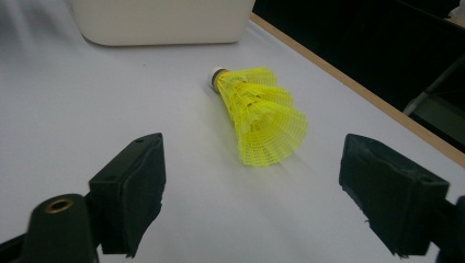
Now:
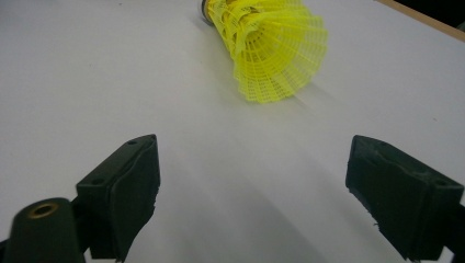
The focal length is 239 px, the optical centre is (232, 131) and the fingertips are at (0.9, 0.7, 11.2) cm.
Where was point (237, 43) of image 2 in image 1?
[242, 122]
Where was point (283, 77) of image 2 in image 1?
[272, 146]
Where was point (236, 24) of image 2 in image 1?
[242, 106]
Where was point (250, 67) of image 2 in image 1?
[248, 136]
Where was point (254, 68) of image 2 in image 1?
[251, 137]
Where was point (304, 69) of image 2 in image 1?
[289, 143]
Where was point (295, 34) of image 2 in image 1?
[284, 117]
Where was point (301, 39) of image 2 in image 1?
[288, 122]
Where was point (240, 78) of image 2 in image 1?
[241, 147]
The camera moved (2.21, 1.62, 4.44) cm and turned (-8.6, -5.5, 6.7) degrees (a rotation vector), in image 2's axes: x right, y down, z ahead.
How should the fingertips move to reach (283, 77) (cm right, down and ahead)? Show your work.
In image 1: (272, 146)
Lens distortion: small
Without the rotation = (272, 146) rotated by (8.6, 5.5, -6.7) degrees = (296, 104)
Parallax in y = 104 − 77 = 27 px
Pixels from centre = 104 − 131 = -27 px
Depth = (focal length × move down − pixels from centre × move ahead) ÷ parallax = (239 × 1.62 − (-27) × 4.44) ÷ 27 = (387.18 − (-119.88)) ÷ 27 = 507.06 ÷ 27 = 18.8 cm
Right of the camera = (x − centre x) × depth ÷ focal length = (283 − 232) × 18.8 ÷ 239 = 4.0 cm
Down from the camera = (y − centre y) × depth ÷ focal length = (77 − 131) × 18.8 ÷ 239 = -4.2 cm
Offset = (right, down, depth) − fingertips = (4.0, -4.2, 18.8) − (0.9, 0.7, 11.2) = (3.1, -4.9, 7.6) cm
If I closed now, would that point be between the fingertips? no
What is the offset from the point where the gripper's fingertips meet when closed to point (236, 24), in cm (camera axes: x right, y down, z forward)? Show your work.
In image 1: (242, 106)
Lens distortion: small
Without the rotation = (242, 106) rotated by (8.6, 5.5, -6.7) degrees = (260, 66)
Parallax in y = 66 − 24 = 42 px
Pixels from centre = 66 − 131 = -65 px
Depth = (focal length × move down − pixels from centre × move ahead) ÷ parallax = (239 × 1.62 − (-65) × 4.44) ÷ 42 = (387.18 − (-288.6)) ÷ 42 = 675.78 ÷ 42 = 16.1 cm
Right of the camera = (x − centre x) × depth ÷ focal length = (236 − 232) × 16.1 ÷ 239 = 0.3 cm
Down from the camera = (y − centre y) × depth ÷ focal length = (24 − 131) × 16.1 ÷ 239 = -7.2 cm
Offset = (right, down, depth) − fingertips = (0.3, -7.2, 16.1) − (0.9, 0.7, 11.2) = (-0.6, -7.9, 4.9) cm
If I closed now, would that point be between the fingertips? no
